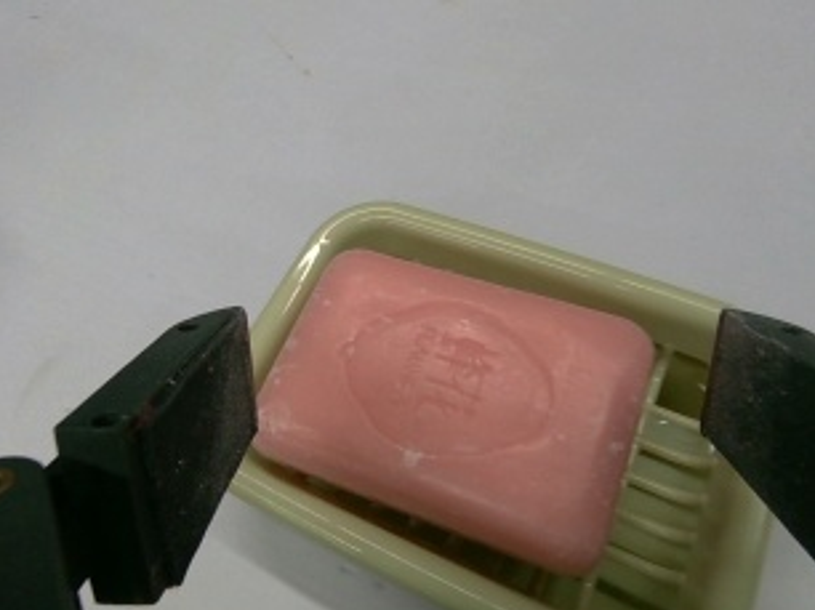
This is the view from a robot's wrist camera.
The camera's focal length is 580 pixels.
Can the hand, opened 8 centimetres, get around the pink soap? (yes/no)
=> yes
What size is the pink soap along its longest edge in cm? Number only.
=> 7.4
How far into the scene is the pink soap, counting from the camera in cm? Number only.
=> 11.5
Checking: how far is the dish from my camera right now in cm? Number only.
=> 11.9
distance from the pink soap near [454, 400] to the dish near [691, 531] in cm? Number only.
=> 5.7
